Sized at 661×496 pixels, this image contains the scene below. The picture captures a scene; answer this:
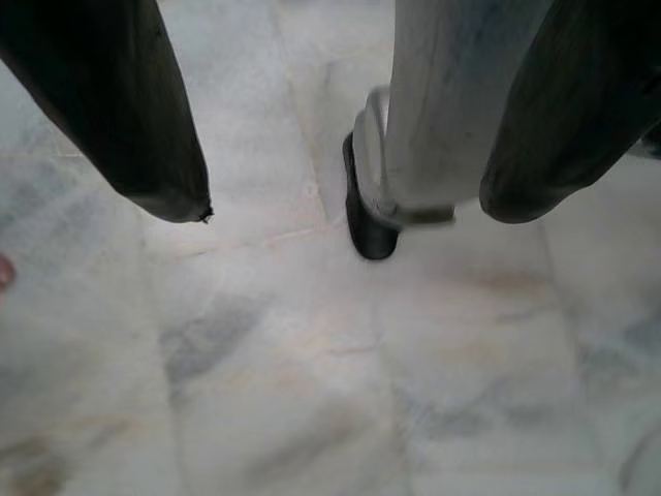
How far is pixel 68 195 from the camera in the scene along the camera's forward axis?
576mm

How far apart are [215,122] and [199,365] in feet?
1.121

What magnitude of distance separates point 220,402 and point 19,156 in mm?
449

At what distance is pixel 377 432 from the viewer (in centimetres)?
56.8

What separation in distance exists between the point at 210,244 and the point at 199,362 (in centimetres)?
16.3

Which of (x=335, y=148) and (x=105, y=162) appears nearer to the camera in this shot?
(x=105, y=162)

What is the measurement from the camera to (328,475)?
561mm

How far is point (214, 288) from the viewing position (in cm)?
57.4

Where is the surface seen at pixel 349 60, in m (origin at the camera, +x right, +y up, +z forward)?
(0.027, 0.284, 0.599)

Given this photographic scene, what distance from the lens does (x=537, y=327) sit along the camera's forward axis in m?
0.594

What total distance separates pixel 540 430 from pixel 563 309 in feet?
0.577

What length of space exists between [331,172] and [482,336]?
320 mm

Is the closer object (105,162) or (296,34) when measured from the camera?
(105,162)

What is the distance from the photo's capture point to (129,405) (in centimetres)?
55.7

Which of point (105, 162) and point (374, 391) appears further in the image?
point (374, 391)

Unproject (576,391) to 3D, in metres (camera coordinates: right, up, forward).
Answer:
(0.356, -0.197, 0.590)

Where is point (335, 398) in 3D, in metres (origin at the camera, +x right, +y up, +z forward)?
(0.006, -0.199, 0.570)

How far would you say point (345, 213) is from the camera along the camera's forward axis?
58.7 cm

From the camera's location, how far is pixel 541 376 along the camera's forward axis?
58.8 centimetres

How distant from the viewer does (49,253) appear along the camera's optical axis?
22.39 inches

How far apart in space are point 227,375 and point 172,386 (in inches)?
2.99
